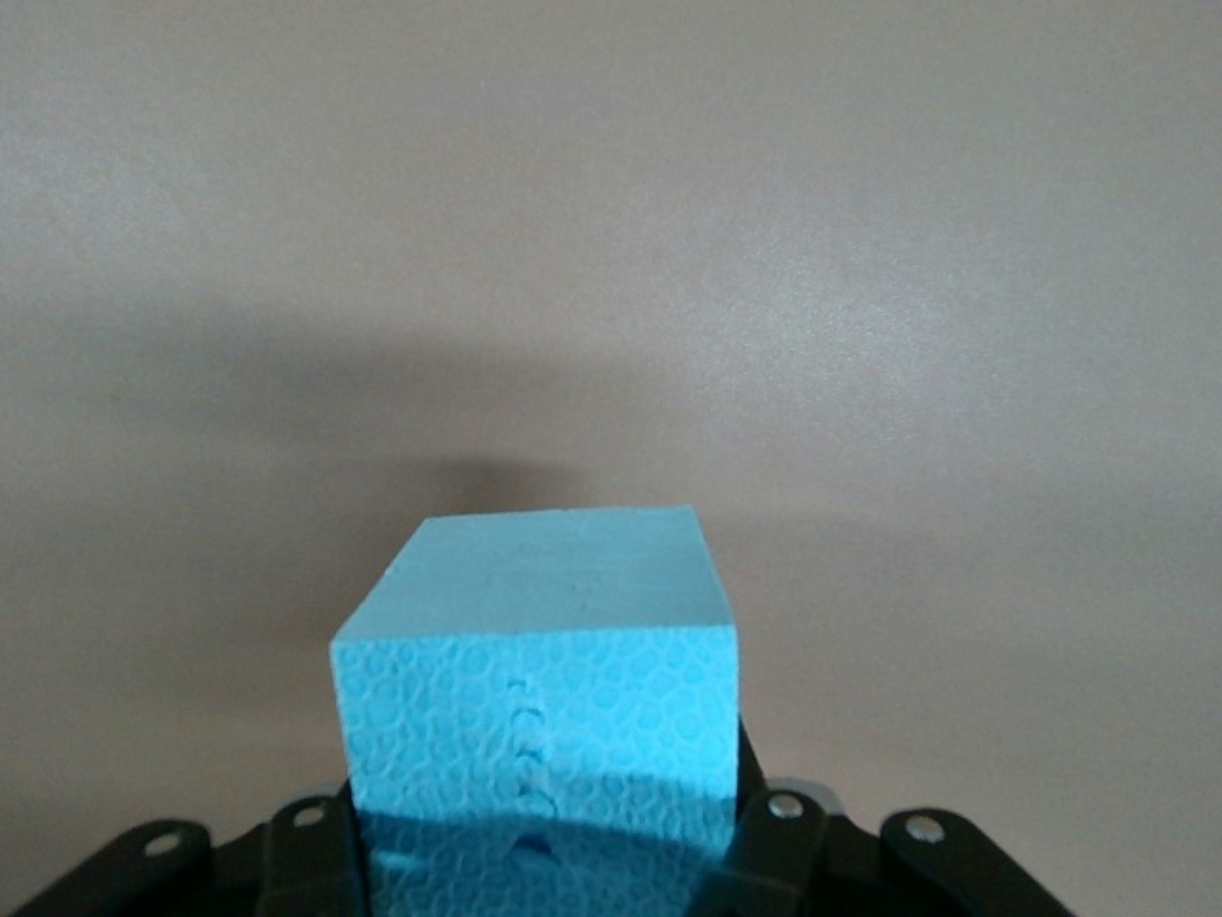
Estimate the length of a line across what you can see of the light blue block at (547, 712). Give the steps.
Real size ~ 5.8 cm
Opposite edges: (340, 712), (737, 712)
Apparent size = 737 - 340 = 397 px
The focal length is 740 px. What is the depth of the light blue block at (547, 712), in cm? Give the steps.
Distance from the camera = focal length * real size / apparent size = 740 * 5.8 / 397 = 10.8 cm
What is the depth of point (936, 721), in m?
0.272
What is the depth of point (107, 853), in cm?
10.2
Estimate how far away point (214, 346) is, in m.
0.244
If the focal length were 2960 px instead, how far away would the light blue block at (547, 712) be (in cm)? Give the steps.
Distance from the camera = focal length * real size / apparent size = 2960 * 5.8 / 397 = 43.2 cm
